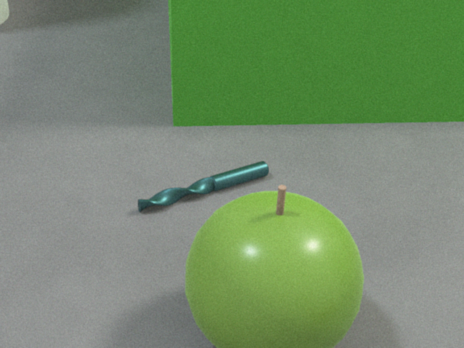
The estimated depth of the spot at (190, 330) from the camera is 23.5 centimeters.
Comparing the spot at (241, 184) with the spot at (435, 307), the nearer to the camera is the spot at (435, 307).
The spot at (244, 106) and the spot at (309, 242) are 16.7 centimeters apart.
The spot at (244, 106) sits 35.2 centimeters from the camera.
Looking at the spot at (339, 175) and the spot at (114, 273), the camera sits closer to the spot at (114, 273).
Seen from the camera, the spot at (309, 242) lies at a depth of 19.6 centimeters.
The spot at (241, 184) and the spot at (339, 175) are 5.1 centimeters apart.
